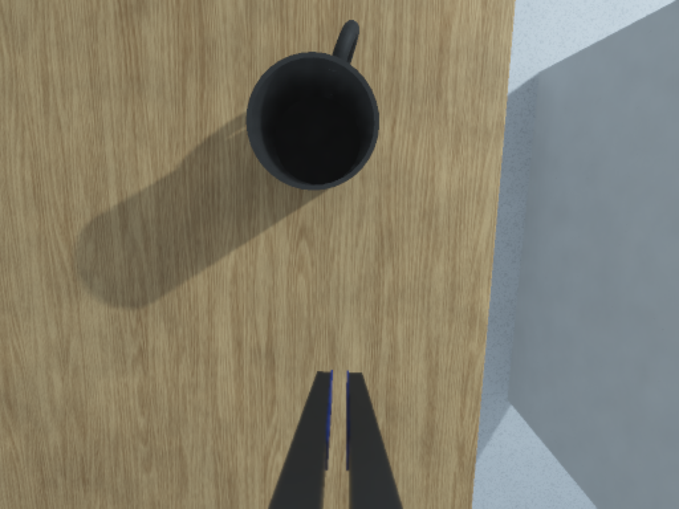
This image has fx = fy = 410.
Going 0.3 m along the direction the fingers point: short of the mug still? No
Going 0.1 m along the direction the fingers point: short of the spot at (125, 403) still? Yes
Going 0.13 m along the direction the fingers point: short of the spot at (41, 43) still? Yes
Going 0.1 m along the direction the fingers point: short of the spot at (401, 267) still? Yes
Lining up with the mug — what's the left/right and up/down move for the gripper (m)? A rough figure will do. Left 0.02 m and up 0.13 m
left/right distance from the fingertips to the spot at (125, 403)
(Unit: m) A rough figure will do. Left 0.21 m
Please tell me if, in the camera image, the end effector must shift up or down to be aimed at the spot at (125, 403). Down
